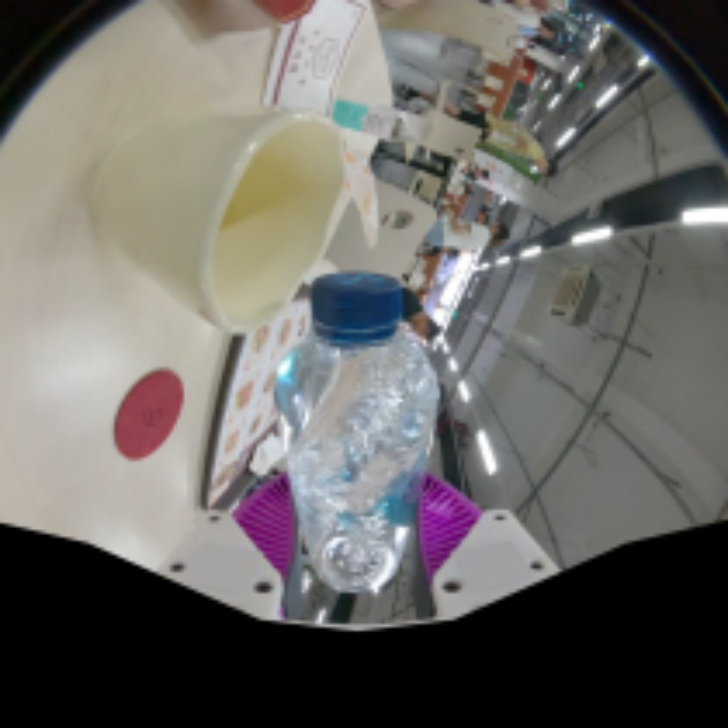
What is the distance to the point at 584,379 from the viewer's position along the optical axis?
3.424m

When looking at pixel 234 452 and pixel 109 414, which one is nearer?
pixel 109 414

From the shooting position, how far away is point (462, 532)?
3.39 inches

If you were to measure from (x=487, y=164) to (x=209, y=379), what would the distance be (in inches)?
294.00

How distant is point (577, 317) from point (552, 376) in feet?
3.740

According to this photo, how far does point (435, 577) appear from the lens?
0.213 ft

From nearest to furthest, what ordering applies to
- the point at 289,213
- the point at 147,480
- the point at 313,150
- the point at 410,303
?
the point at 313,150 < the point at 289,213 < the point at 147,480 < the point at 410,303

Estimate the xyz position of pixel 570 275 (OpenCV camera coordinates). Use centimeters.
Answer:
(318.0, -132.9, 369.9)

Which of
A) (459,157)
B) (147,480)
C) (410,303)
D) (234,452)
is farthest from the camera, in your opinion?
(410,303)

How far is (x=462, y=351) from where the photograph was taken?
775.8cm

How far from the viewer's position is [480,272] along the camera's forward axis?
23.291ft

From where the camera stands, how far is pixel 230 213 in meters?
0.134

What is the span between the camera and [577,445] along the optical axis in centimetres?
309.2

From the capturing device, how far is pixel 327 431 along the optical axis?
0.280ft

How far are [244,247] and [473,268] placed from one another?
25.668ft

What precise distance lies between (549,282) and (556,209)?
2.216 metres

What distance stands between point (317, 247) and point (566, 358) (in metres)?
4.976

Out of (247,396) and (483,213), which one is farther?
(483,213)

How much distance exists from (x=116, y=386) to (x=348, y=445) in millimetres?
181

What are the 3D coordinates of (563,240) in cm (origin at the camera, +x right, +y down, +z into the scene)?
(366.1, -221.2, 428.5)

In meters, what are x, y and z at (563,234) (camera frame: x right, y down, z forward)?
(3.732, -2.382, 4.320)

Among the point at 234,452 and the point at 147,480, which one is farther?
the point at 234,452

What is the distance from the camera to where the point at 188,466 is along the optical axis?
1.034 feet
